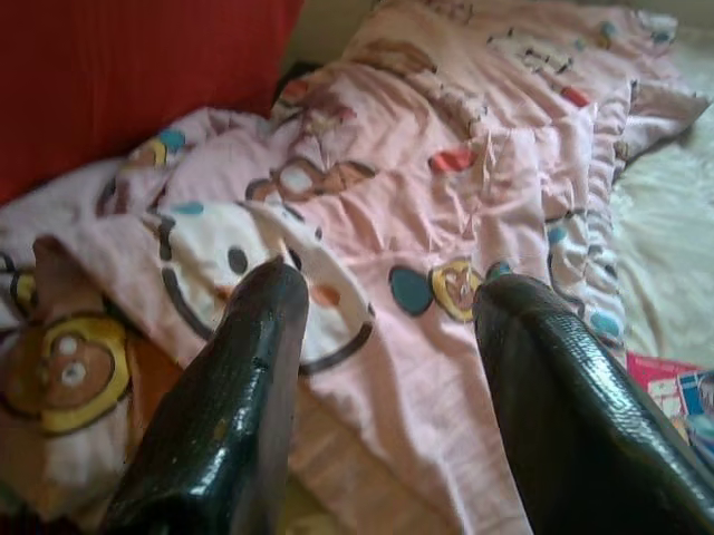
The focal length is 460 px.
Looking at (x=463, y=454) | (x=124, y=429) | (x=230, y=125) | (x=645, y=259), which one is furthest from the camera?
(x=230, y=125)

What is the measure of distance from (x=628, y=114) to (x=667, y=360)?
0.479 m

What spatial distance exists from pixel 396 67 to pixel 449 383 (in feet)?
1.999

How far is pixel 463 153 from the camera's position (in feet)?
1.801

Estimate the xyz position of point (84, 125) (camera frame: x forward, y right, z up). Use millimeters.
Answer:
(402, -246, 130)

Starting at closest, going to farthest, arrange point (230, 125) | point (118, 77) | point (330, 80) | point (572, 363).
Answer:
point (572, 363), point (118, 77), point (230, 125), point (330, 80)

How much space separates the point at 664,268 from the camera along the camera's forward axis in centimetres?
53.8

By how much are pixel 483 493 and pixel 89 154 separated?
1.512 feet

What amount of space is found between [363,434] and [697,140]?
810 mm

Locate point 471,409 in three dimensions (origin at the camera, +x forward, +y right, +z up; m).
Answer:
(0.367, 0.091, -0.114)

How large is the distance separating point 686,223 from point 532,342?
2.246 ft

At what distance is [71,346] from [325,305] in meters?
0.173

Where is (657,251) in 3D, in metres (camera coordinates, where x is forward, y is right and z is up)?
(0.558, 0.373, 0.024)

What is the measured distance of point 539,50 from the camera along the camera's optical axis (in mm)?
916

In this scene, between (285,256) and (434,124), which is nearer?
(285,256)

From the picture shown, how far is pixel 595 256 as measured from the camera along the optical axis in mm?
496

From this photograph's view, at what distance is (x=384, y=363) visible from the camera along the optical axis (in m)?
0.354

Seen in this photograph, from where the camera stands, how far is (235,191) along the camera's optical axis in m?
0.466

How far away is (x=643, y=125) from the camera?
70.7 centimetres

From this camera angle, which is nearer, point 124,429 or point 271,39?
point 124,429

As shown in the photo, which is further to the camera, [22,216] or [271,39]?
[271,39]

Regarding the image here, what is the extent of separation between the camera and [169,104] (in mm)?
493

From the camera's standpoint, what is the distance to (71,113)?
1.246 ft
